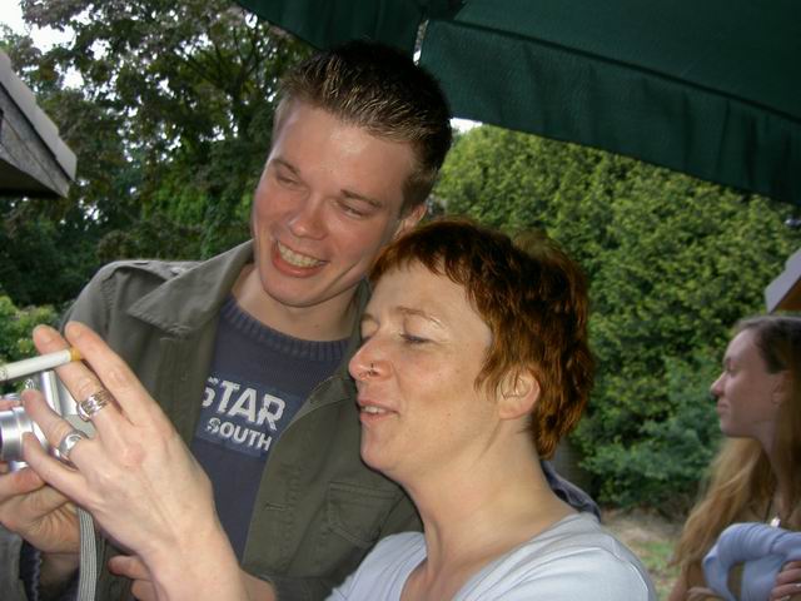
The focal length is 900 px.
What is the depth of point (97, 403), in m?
0.560
